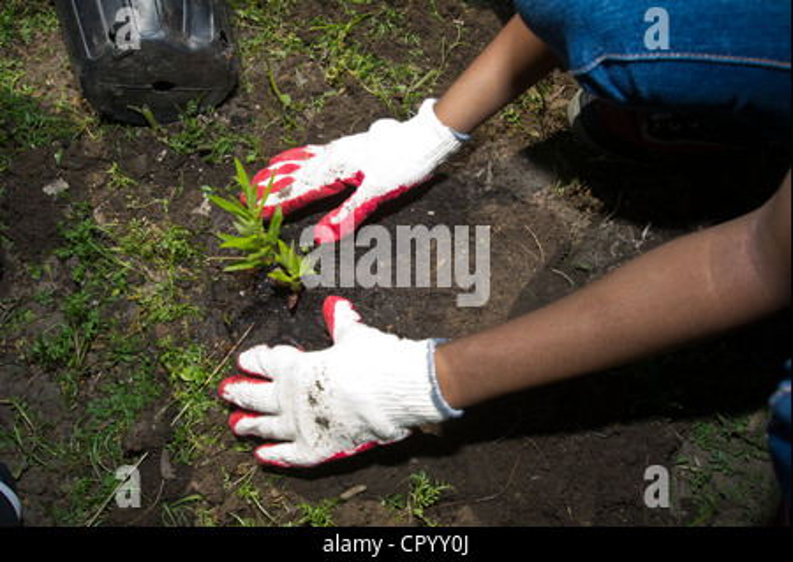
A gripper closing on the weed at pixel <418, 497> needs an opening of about 6 centimeters.
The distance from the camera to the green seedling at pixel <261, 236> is 80 centimeters.
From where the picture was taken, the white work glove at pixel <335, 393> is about 75 centimeters away.
